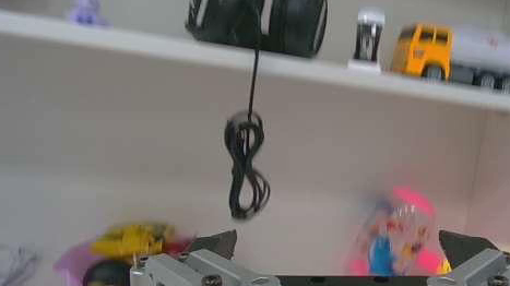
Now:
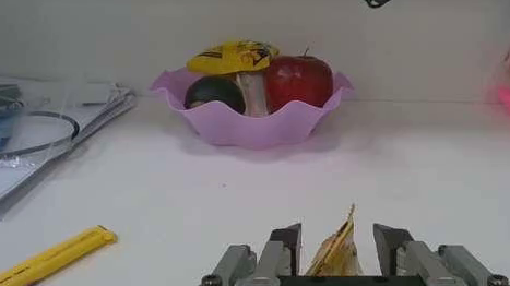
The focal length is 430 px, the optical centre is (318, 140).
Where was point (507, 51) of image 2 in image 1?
[359, 233]
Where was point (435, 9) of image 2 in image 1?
[303, 199]
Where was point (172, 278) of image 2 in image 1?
out of view
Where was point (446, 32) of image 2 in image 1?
[312, 217]
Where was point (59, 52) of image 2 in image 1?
out of view
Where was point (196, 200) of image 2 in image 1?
out of view
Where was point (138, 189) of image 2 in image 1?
out of view
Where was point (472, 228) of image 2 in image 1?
out of view
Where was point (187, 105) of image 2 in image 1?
out of view
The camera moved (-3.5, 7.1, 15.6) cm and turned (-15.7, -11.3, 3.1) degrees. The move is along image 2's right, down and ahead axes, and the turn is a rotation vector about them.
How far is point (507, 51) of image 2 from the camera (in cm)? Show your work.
Same point in image 1: (359, 233)
Lens distortion: small
With the camera's turn undone = (359, 233) rotated by (15.7, 11.3, -3.1) degrees = (448, 110)
Disparity in x = 448 - 507 = -59 px
Pixels from centre = 448 - 318 = 130 px
Depth = (focal length × move right - pixels from centre × move ahead) / disparity = (430 × (-3.5) - 130 × 15.6) / (-59) = (-1505 - 2028) / (-59) = -3533 / (-59) = 59.9 cm
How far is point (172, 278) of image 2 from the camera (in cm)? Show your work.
Same point in image 1: out of view, so can't triangulate
Depth ≈ 26.2 cm
